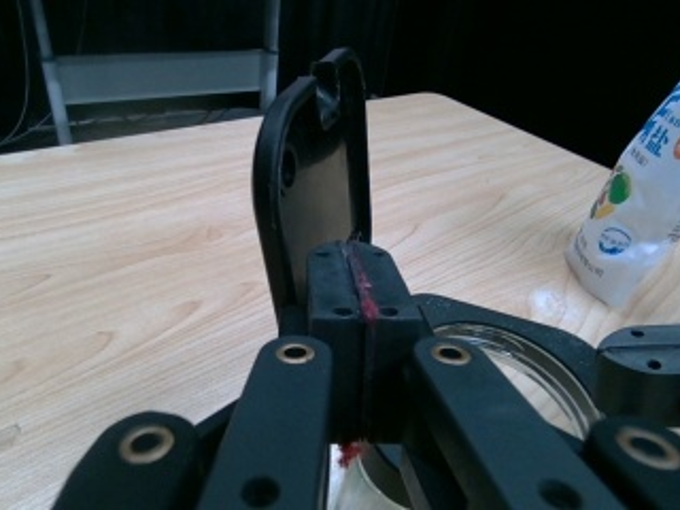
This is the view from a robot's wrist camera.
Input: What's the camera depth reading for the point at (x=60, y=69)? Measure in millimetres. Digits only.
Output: 1296
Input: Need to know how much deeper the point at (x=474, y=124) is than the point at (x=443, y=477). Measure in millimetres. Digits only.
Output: 493
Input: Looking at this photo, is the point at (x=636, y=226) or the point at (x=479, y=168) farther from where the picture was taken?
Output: point at (x=479, y=168)
